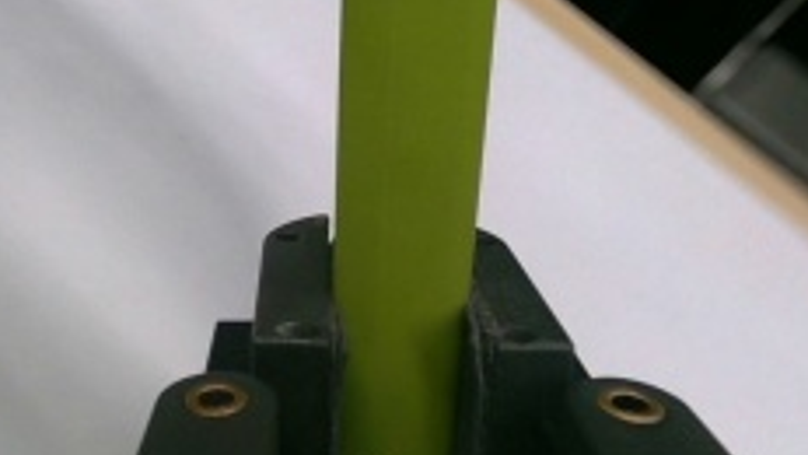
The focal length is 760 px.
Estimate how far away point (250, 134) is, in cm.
25.6
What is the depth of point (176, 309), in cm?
20.0
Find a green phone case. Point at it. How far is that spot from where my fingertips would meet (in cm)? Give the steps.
Where the fingertips would meet: pixel (364, 267), depth ≈ 11.2 cm
Green phone case: pixel (414, 152), depth ≈ 7.5 cm
Forward = object depth - fingertip depth = 7.5 - 11.2 = -3.7 cm
Right of the fingertips ≈ 0.2 cm
Down from the fingertips ≈ -1.4 cm
Distance = √(forward² + right² + down²) = √((-3.7)² + 0.2² + (-1.4)²) = 4.0 cm
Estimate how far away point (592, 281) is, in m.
0.28
